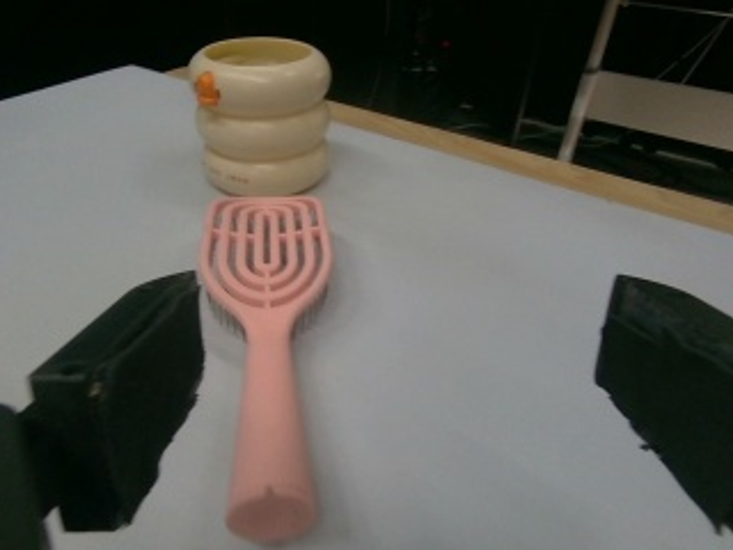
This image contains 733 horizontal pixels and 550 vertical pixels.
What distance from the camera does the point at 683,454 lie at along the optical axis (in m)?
0.075

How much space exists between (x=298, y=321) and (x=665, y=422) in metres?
0.201

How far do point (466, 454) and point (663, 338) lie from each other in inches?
6.06

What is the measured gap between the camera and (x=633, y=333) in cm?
8.6

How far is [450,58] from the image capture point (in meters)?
1.918

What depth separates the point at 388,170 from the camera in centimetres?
42.7

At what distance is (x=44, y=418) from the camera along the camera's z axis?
0.062 metres

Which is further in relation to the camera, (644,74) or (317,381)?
(644,74)

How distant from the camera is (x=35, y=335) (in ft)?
0.847

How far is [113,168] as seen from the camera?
411 mm

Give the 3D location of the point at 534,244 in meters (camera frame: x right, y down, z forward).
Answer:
(0.116, -0.021, 0.348)

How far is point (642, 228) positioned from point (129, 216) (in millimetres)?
374

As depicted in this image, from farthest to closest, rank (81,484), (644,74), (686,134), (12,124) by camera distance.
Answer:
(644,74) > (686,134) > (12,124) > (81,484)

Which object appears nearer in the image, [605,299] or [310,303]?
[310,303]

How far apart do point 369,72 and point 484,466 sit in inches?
60.44

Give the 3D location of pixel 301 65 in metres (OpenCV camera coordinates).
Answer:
(-0.045, -0.143, 0.337)

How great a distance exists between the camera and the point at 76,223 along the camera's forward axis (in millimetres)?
343

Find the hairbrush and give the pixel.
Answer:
(266,310)
